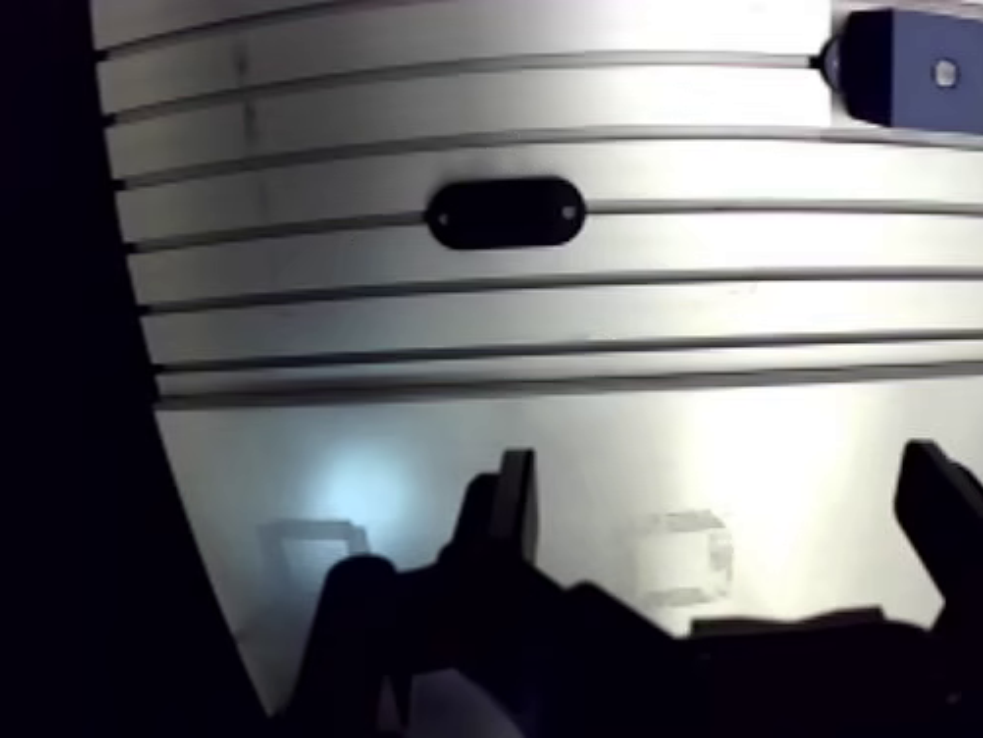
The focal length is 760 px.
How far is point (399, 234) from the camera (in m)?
0.50
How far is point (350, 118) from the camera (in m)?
0.46
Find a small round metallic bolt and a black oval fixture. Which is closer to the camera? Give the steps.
Small round metallic bolt: pixel (942, 69), depth ≈ 39.3 cm
Black oval fixture: pixel (489, 214), depth ≈ 47.4 cm
Compare the depths: 39.3 < 47.4
Answer: small round metallic bolt
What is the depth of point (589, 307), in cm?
52.4
